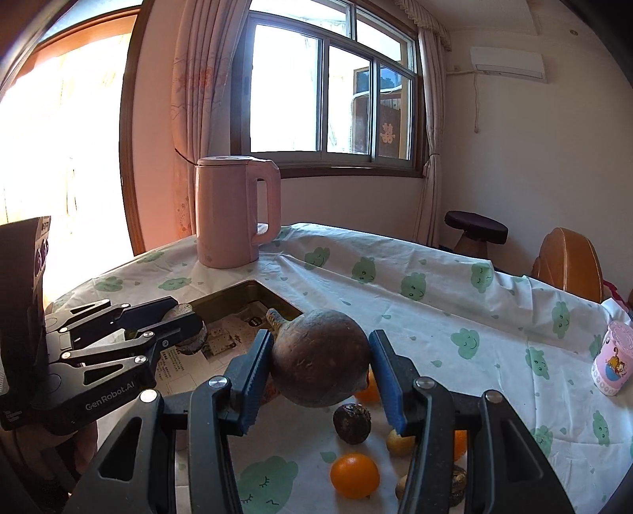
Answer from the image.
1. Real-world size check: is the pink jug or the round brown fruit at pixel (319, 359) larger?
pink jug
2. would the pink jug travel farther from the camera or closer to it on its way to the dark fruit at pixel (352, 420)?
closer
3. To end up at the dark fruit at pixel (352, 420), does the round brown fruit at pixel (319, 359) have to move farther from the camera or closer to it?
farther
4. In this wrist-camera shot, is the dark fruit at pixel (352, 420) to the right or the left of the pink jug?
right
5. In the wrist camera image, which vertical direction is the round brown fruit at pixel (319, 359) from the pink jug? Reply with down or up.
down
6. From the pink jug, which vertical direction in the image leads to the dark fruit at pixel (352, 420)? Say up or down.
down
